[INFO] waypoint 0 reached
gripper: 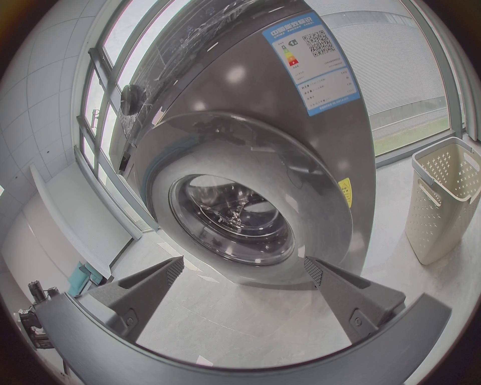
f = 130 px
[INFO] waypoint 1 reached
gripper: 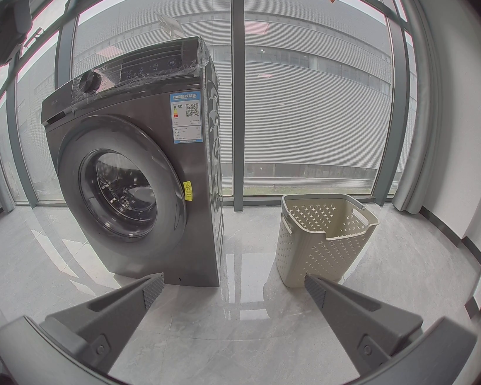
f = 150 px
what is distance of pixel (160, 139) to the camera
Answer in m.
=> 0.307 m.
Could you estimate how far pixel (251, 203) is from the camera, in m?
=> 1.240 m.
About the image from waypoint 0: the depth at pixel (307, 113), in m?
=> 0.120 m.
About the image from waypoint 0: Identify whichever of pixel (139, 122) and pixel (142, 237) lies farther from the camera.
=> Pixel (142, 237).
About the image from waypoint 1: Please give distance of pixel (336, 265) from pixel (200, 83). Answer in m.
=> 0.762 m.
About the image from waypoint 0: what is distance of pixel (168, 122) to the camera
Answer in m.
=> 0.172 m.
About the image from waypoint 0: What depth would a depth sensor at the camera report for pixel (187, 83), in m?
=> 0.133 m.
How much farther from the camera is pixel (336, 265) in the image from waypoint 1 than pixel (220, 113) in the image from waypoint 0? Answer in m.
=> 0.386 m.
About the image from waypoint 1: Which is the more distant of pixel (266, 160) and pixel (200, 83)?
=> Pixel (266, 160).
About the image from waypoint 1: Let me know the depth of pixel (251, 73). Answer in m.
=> 0.820 m.
